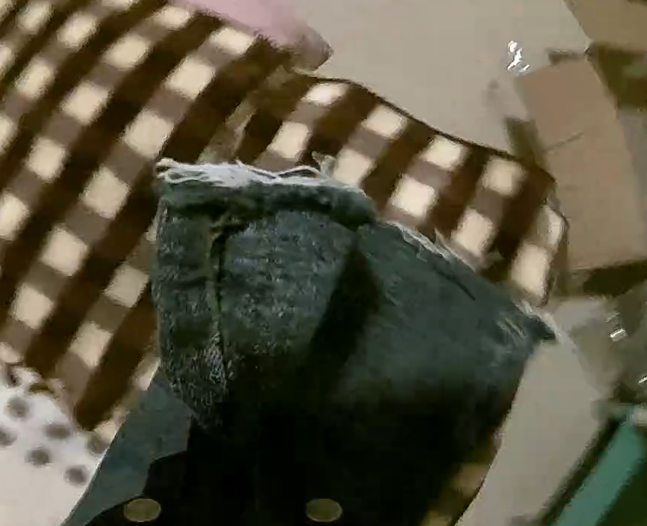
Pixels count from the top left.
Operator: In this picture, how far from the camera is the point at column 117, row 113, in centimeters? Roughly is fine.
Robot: 19 cm
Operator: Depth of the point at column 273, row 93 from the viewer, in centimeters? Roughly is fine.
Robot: 21 cm
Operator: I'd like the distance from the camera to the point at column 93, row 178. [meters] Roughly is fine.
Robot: 0.18 m
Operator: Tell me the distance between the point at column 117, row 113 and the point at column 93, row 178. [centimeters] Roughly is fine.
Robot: 3 cm
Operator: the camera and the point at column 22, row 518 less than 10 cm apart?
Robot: no
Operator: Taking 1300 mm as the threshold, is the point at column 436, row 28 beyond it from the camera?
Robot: no
